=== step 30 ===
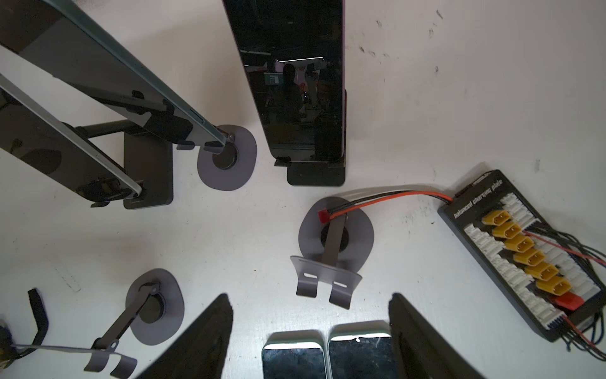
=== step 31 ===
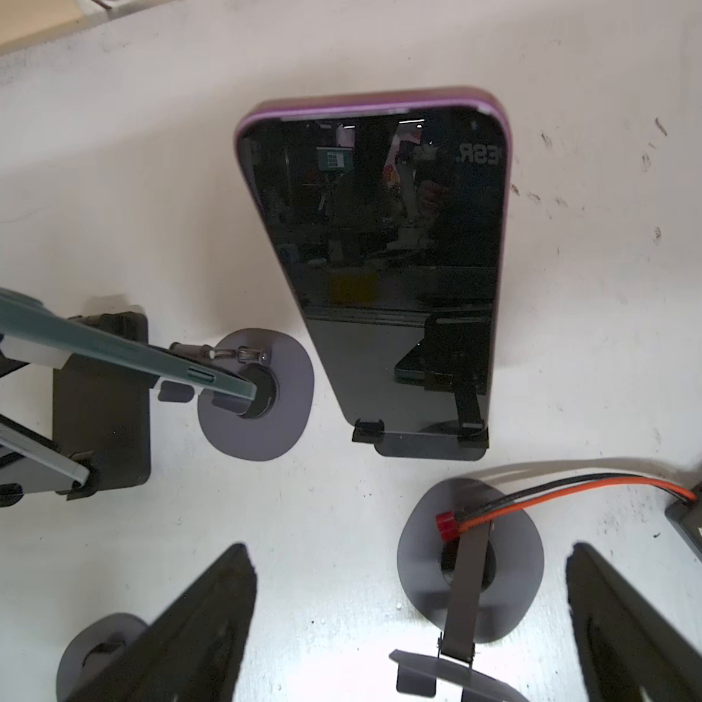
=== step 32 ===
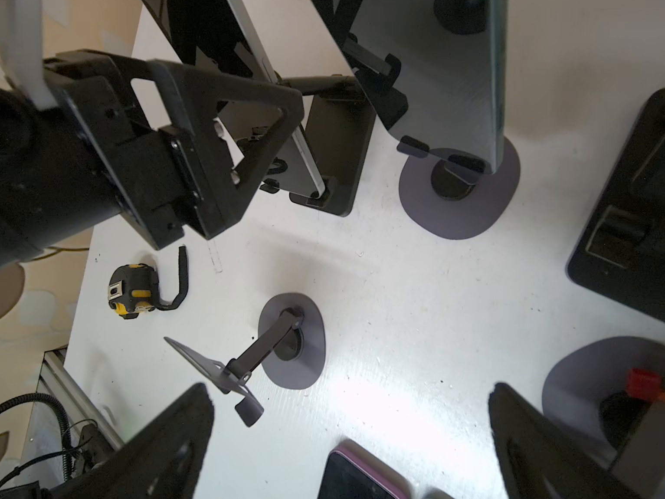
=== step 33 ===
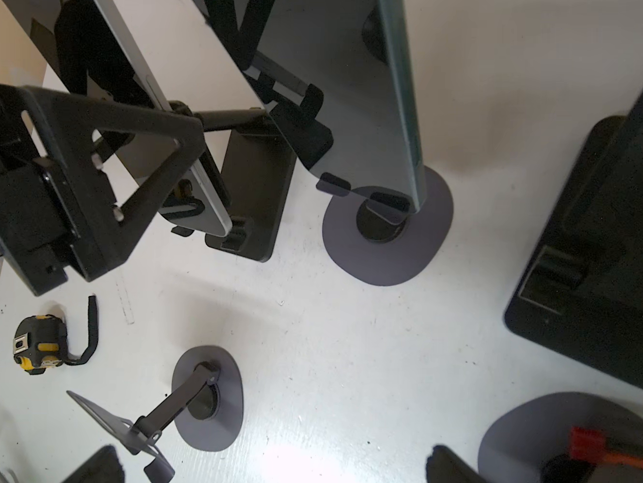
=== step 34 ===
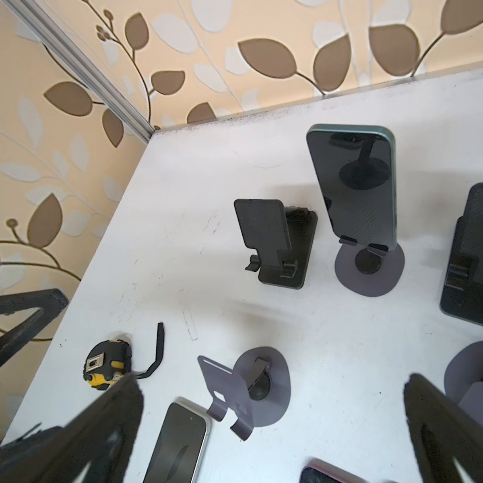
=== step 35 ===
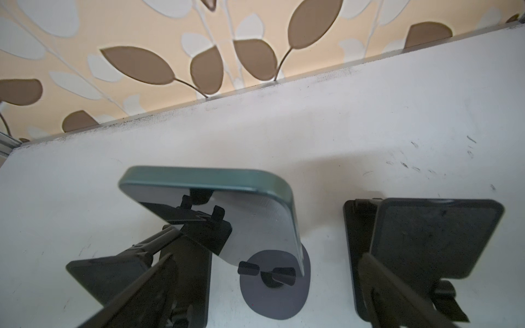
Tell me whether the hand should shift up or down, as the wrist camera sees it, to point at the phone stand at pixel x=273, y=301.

down

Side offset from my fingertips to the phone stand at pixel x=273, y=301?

6mm right

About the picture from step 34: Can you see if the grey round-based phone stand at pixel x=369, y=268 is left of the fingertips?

no

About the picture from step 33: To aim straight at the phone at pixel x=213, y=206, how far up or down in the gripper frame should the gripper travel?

34mm up

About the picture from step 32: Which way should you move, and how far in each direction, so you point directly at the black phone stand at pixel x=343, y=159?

3mm left, 23mm up

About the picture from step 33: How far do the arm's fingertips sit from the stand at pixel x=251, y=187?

222mm

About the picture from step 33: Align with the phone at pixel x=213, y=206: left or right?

left

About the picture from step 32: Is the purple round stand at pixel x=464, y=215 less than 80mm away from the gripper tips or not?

no

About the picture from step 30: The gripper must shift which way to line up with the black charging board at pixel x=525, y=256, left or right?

right

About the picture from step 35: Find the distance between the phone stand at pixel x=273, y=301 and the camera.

203mm

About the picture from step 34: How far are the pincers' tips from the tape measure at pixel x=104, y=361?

434mm

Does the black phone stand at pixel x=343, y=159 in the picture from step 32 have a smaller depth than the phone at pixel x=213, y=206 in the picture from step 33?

no

